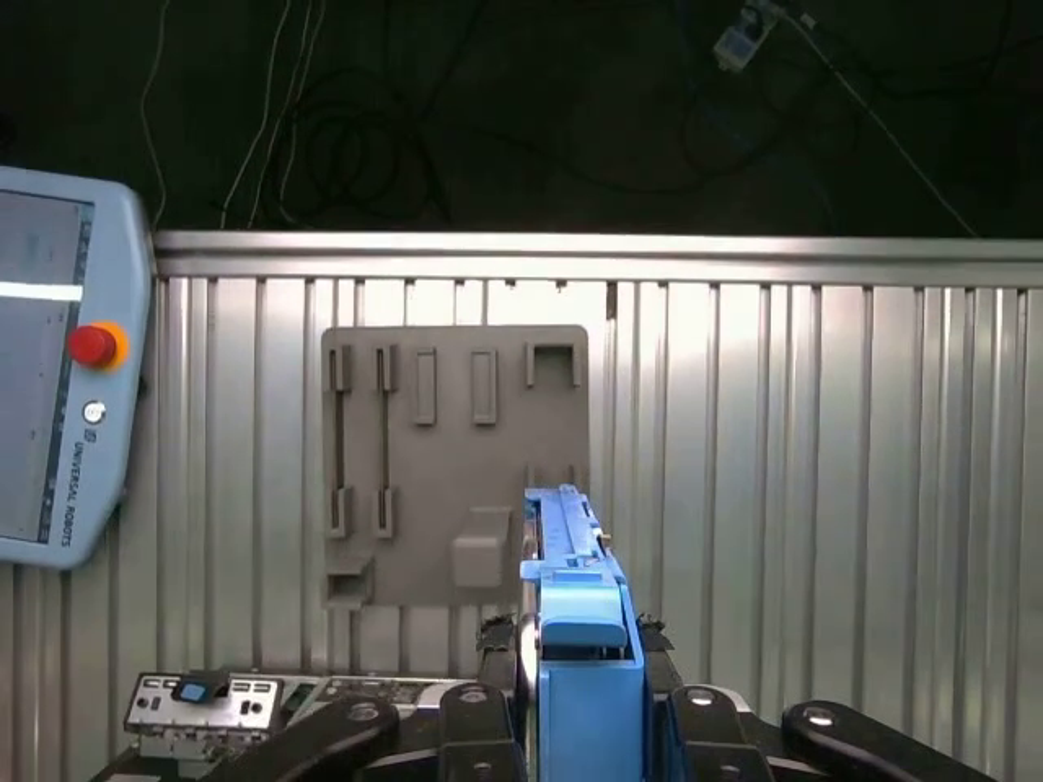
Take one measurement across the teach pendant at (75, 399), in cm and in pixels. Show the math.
Actual size ≈ 29.1 cm
Opposite edges: (75, 176), (75, 564)
Apparent size = 564 - 176 = 388 px
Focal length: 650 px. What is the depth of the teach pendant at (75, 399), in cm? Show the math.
Distance = focal length * actual size / apparent size = 650 * 29.1 / 388 = 48.8 cm
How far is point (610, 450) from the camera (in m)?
0.505
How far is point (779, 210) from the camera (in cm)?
132.2
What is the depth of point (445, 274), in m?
0.507
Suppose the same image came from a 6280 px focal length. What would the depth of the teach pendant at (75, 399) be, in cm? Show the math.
Distance = focal length * actual size / apparent size = 6280 * 29.1 / 388 = 471.0 cm
